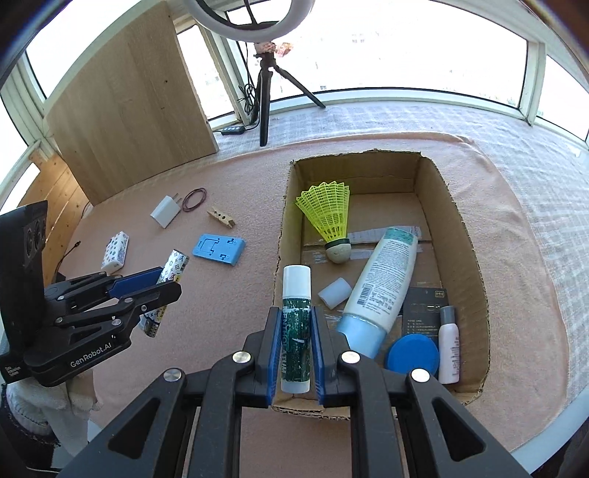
### Compare the point at 149,206 with the point at 392,153: which one is closer to the camera?
The closer one is the point at 392,153.

### Camera distance of the point at 122,152 (mm)?
Approximately 423 millimetres.

### is the point at 219,367 behind the point at 257,312 depth-wise
(yes/no)
No

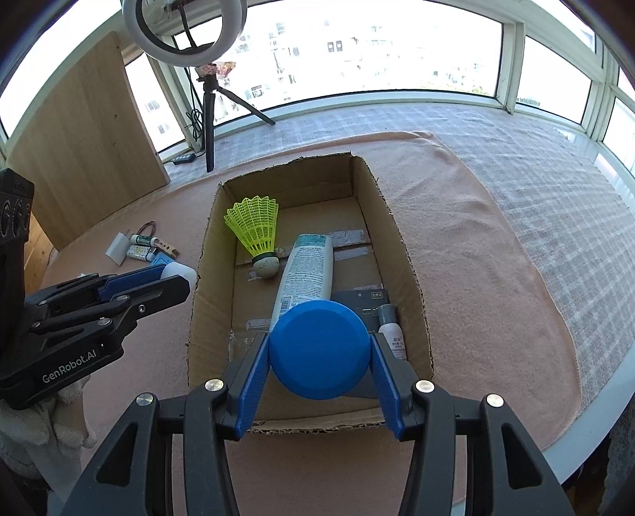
### Compare the point at 346,345 with the point at 295,440: which one is closer to the camera?
The closer one is the point at 346,345.

### Camera distance of the point at 213,402 (mm)?
Approximately 66 millimetres.

### is the point at 519,275 behind the point at 187,175 depth-wise
(yes/no)
No

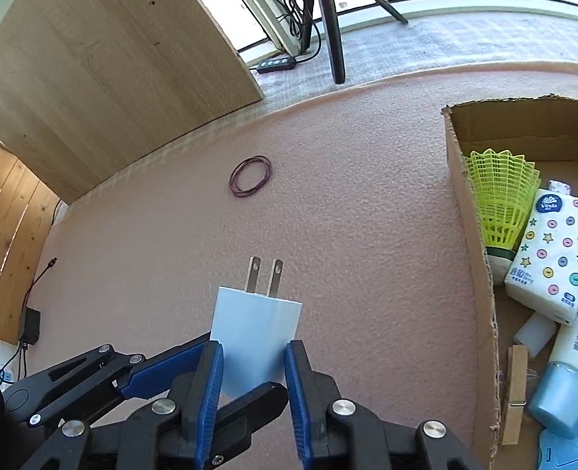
### Compare the point at 416,438 with the point at 312,127: which one is closer to the camera?
The closer one is the point at 416,438.

### Camera distance of the point at 465,165 (mm)?
Approximately 154 millimetres.

### is the point at 363,103 behind the point at 224,433 depth-wise
(yes/no)
Yes

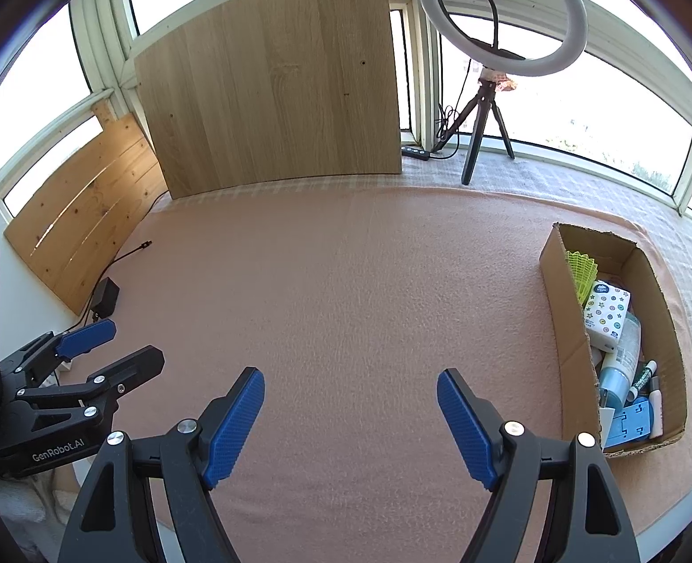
### Compare the point at 449,186 with the point at 487,142: which one is closer to the camera?
The closer one is the point at 449,186.

### Camera distance of the point at 121,381 (mm)?
Approximately 100 millimetres.

### is the point at 382,202 behind the point at 443,343 depth-wise
(yes/no)
Yes

